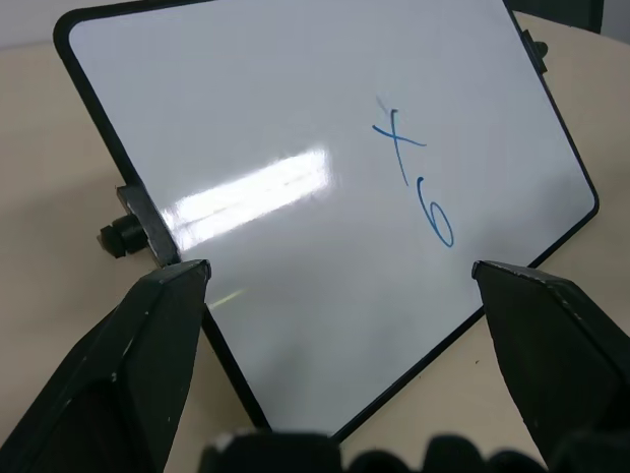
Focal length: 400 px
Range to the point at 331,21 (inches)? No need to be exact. Approx. 8in
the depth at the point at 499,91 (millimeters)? Approx. 263mm
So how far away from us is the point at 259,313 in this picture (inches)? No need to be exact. Approx. 7in
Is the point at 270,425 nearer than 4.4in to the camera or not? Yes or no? No
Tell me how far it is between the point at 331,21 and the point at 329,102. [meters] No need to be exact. Approx. 0.05m
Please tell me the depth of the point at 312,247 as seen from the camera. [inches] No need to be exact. Approx. 7in
